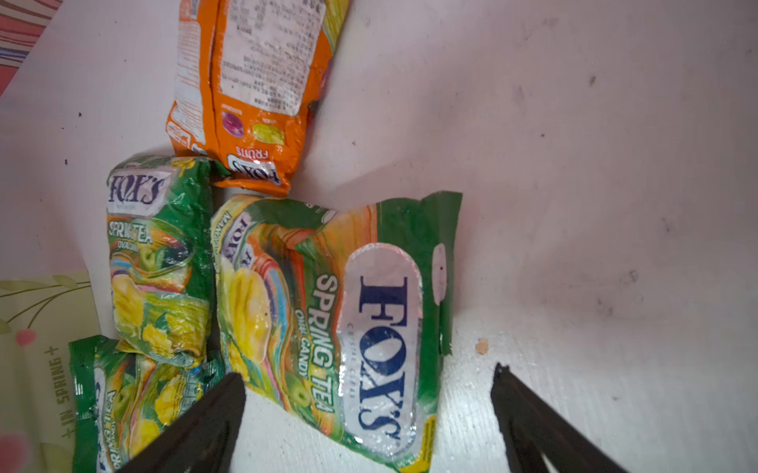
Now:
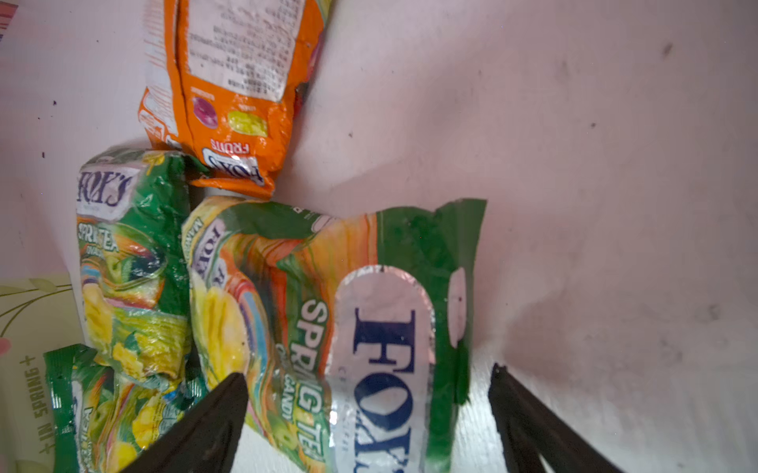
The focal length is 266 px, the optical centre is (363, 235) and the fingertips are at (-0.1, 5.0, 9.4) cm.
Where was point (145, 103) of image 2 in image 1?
[172, 116]
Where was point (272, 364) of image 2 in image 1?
[291, 329]
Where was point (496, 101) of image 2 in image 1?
[470, 116]
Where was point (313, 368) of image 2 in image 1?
[326, 326]
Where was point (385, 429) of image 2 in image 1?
[384, 374]
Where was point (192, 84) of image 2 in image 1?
[222, 101]
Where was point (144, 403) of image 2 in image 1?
[165, 384]
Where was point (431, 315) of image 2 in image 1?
[419, 281]
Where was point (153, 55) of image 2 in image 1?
[186, 76]
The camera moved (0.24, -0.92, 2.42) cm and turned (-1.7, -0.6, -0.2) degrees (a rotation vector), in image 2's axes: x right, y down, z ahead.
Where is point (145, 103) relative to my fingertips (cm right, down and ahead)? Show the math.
Match in image 1: (172, 116)
Lens distortion: small
Without the rotation = (172, 116) rotated by (1.7, 0.6, 0.2) degrees = (174, 107)
Shift in x = 174 - 145 = 29 px
Pixels from centre = 174 - 363 = -189 px
Depth = (focal length * move right - pixels from centre * move ahead) / shift = (266 * 0.24 - (-189) * 2.42) / 29 = (63.84 - (-457.38)) / 29 = 521.22 / 29 = 18.0 cm
Right of the camera ≈ -14.8 cm
Down from the camera ≈ -8.4 cm
From the fingertips = (right, down, depth) - fingertips = (-14.8, -8.4, 18.0) - (-0.1, 5.0, 9.4) = (-14.7, -13.4, 8.6) cm
Between the fingers? no
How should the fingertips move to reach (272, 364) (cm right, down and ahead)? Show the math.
Match in image 1: (291, 329)
Lens distortion: small
Without the rotation = (291, 329) rotated by (1.7, 0.6, 0.2) degrees = (294, 320)
Shift in y = 320 - 364 = -44 px
Pixels from centre = 320 - 235 = 85 px
Depth = (focal length * move down - pixels from centre * move ahead) / shift = (266 * (-0.92) - 85 * 2.42) / (-44) = (-244.72 - 205.7) / (-44) = -450.42 / (-44) = 10.2 cm
Right of the camera ≈ -3.5 cm
Down from the camera ≈ 4.6 cm
From the fingertips = (right, down, depth) - fingertips = (-3.5, 4.6, 10.2) - (-0.1, 5.0, 9.4) = (-3.4, -0.4, 0.8) cm
Between the fingers? maybe
